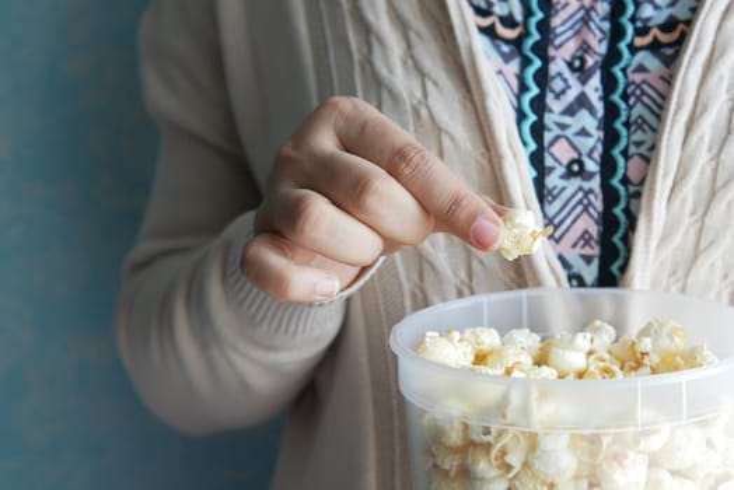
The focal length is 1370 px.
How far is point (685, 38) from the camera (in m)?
0.763
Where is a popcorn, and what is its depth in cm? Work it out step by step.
Pixel: (521, 234)
Endpoints: (513, 259), (528, 212)
Size in pixels = sqrt((528 - 513)^2 + (259 - 212)^2) = 49 px
Actual size ≈ 2.3 cm
Distance from the camera = focal length * actual size / size in pixels = 1370 * 2.3 / 49 = 64.3 cm
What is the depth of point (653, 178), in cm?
74.7
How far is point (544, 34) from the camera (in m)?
0.775
